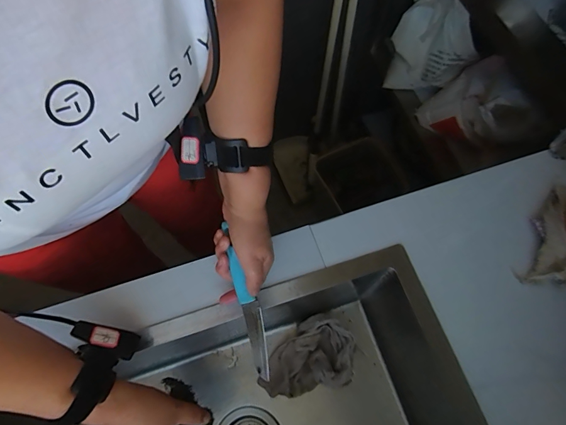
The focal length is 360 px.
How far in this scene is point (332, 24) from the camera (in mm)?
824

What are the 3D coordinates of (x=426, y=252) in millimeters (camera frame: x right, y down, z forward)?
(216, 60, 548)

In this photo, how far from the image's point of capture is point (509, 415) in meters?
0.469

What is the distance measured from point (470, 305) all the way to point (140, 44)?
1.709ft

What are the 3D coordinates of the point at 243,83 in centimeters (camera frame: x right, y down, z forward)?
(-3.9, -12.9, 36.2)

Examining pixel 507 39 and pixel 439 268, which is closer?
pixel 439 268

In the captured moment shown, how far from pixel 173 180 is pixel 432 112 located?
662mm

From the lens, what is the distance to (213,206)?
0.720 m

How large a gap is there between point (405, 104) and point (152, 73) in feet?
2.926

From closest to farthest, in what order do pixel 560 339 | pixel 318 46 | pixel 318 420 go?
1. pixel 560 339
2. pixel 318 420
3. pixel 318 46

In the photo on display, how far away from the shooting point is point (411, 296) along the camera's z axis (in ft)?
1.553

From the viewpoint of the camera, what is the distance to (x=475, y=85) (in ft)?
2.623

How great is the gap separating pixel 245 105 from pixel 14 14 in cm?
23.6

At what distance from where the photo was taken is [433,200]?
0.525 m

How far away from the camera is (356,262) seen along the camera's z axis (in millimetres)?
494

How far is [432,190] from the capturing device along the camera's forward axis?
1.672 ft

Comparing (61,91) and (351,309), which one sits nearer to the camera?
(61,91)

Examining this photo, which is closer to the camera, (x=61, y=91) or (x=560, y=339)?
(x=61, y=91)

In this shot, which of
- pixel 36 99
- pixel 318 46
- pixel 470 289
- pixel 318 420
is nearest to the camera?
pixel 36 99

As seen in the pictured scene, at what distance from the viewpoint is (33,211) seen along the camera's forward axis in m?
0.203

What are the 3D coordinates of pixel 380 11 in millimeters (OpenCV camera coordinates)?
(267, -553, 996)

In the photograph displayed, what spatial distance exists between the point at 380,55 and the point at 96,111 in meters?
1.018

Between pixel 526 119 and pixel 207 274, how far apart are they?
660 millimetres
